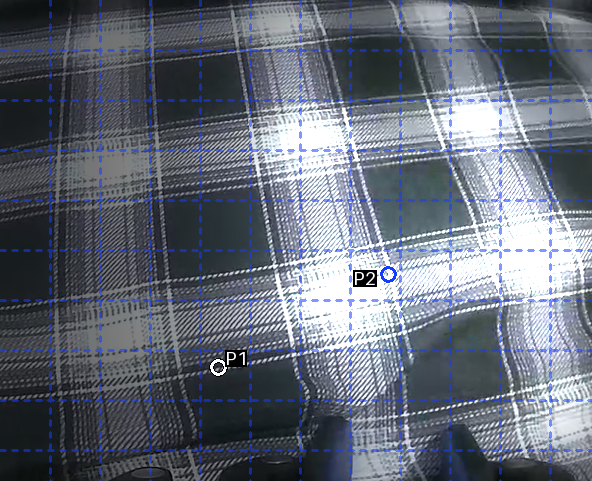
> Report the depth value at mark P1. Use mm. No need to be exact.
149
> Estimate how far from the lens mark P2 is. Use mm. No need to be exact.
165
